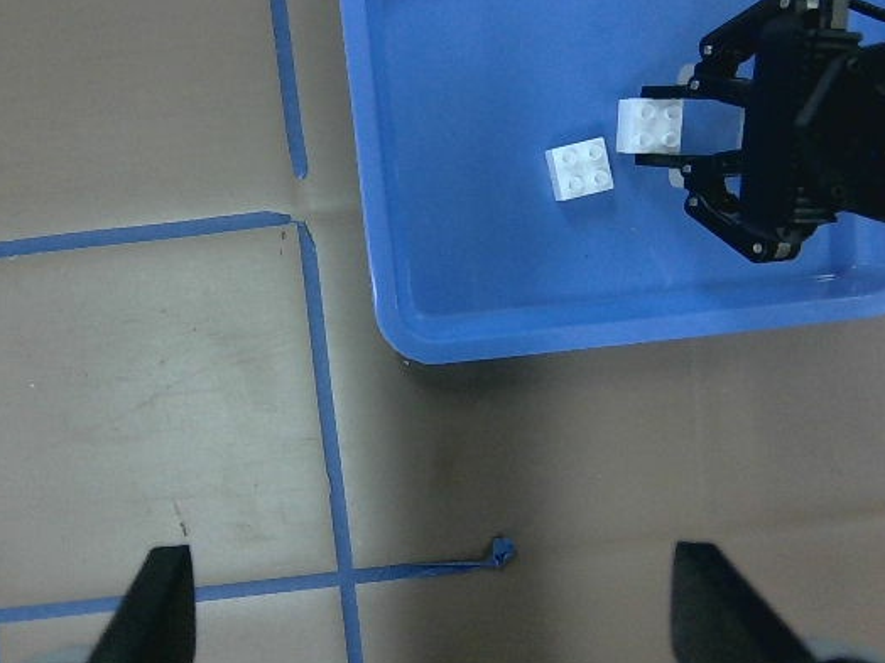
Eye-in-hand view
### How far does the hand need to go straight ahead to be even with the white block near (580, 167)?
The forward distance from the fingertips along the gripper's pointing direction to the white block near (580, 167) is 0.326 m.

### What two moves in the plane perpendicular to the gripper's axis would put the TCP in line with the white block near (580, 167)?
The in-plane displacement from the gripper axis to the white block near (580, 167) amounts to 0.108 m right and 0.084 m up.

